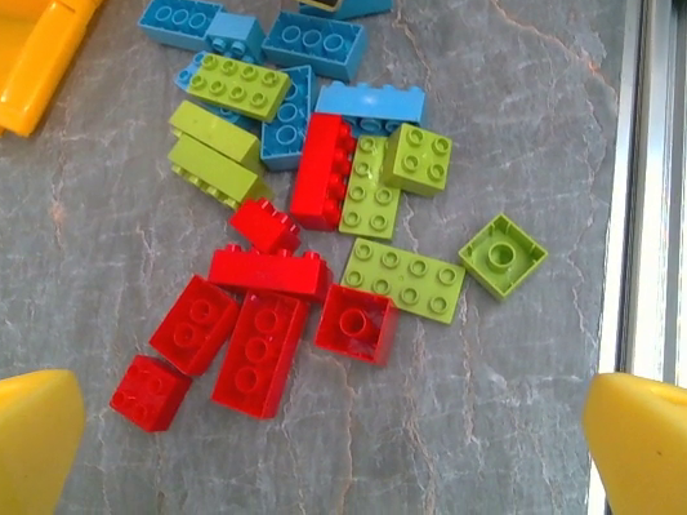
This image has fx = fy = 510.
To drag a cursor across this photo from the red lego at (251, 378) to the studs-up lime brick at (424, 285), which way would you move the mouse, left or right?

right

If the image is covered over from the top downward, is the blue lego at (326, 44) hidden before the red lego at (251, 378)?

yes

Keeping the red lego at (251, 378) visible while masking the studs-up lime brick at (424, 285), from which side of the image should a card slide in: right or left?

right

